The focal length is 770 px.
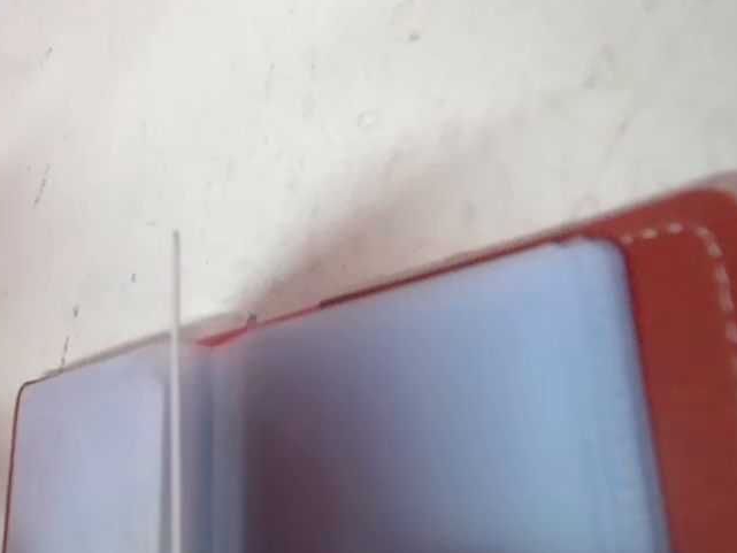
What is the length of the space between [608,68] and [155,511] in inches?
3.65

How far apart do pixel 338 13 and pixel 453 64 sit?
0.096ft

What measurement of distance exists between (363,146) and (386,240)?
0.054 ft

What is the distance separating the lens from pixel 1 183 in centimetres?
22.8

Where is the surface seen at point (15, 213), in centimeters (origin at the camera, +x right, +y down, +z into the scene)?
(-10.8, -1.8, 21.7)

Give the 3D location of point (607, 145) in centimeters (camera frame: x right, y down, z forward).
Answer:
(2.7, -1.5, 10.4)

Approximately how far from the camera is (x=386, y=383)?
10.8 centimetres

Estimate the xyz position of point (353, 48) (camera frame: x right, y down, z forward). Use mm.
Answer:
(-4, -36, 134)

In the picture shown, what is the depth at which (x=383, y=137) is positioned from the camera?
0.126m

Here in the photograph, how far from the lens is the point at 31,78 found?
22.8cm

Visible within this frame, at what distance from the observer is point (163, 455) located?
13.1 centimetres

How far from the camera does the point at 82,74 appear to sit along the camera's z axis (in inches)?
8.03

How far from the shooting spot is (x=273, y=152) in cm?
14.3

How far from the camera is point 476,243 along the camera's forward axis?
11.2cm

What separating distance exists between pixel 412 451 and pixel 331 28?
72mm

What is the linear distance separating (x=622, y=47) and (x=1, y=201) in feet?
0.620

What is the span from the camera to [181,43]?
0.172 meters
